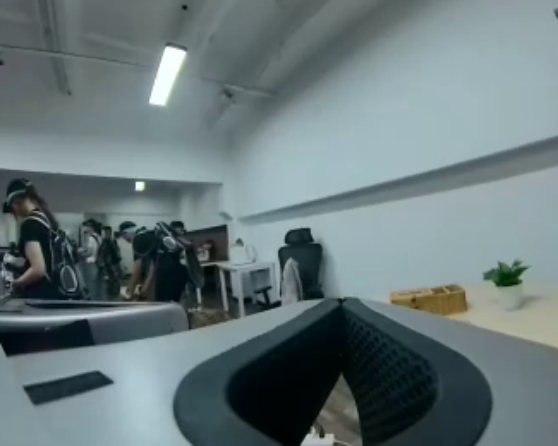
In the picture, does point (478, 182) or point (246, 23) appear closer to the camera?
point (478, 182)

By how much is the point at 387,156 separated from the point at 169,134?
3.56 meters

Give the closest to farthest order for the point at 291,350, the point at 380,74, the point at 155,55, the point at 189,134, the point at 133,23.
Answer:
the point at 291,350, the point at 380,74, the point at 133,23, the point at 155,55, the point at 189,134

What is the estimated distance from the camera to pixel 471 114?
1.24m

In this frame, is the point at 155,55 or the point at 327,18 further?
the point at 155,55

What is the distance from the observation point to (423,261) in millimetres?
1807

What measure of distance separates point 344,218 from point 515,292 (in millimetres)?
1859

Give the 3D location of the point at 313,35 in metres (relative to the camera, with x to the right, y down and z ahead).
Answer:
(0.262, -1.904, 2.208)

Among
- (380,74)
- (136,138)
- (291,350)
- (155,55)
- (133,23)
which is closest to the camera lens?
(291,350)

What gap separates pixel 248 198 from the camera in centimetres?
409.0

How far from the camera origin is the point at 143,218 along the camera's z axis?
5.04 meters

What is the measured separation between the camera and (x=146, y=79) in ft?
11.00

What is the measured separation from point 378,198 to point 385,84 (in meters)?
0.99

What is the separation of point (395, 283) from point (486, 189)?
108.4cm

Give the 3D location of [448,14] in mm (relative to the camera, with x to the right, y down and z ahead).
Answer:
(1159, -1490, 1203)

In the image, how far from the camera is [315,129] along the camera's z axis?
102.77 inches

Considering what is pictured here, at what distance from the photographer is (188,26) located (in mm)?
2340

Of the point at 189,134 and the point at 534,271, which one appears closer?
the point at 534,271

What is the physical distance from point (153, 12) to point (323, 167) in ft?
8.01

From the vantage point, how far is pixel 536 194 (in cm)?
106.0

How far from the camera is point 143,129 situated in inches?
152.19

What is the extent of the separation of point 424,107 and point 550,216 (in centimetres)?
113.7

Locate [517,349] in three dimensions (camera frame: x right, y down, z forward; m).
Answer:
(0.070, 0.045, 0.059)
